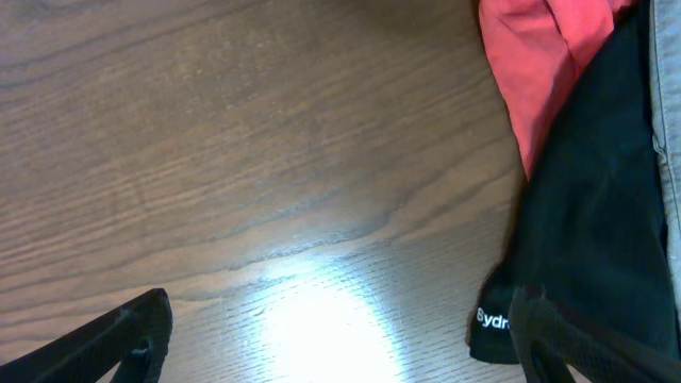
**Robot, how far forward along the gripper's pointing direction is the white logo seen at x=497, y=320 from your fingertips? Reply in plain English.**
Looking down the gripper's axis, the fingertips are behind the white logo seen at x=497, y=320 by 11.7 centimeters.

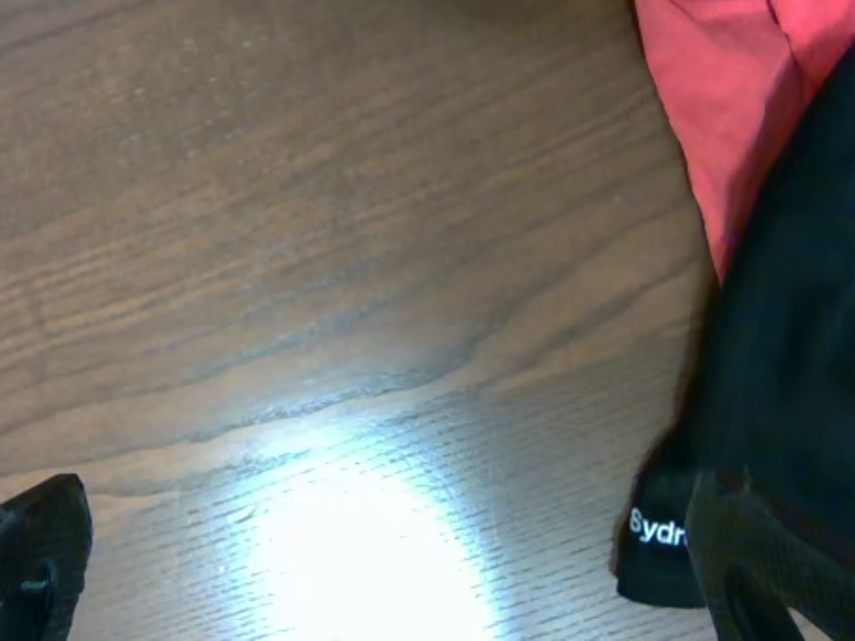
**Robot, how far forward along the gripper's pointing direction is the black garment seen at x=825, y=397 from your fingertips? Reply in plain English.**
Looking down the gripper's axis, the fingertips are behind the black garment seen at x=825, y=397 by 12.6 centimeters.

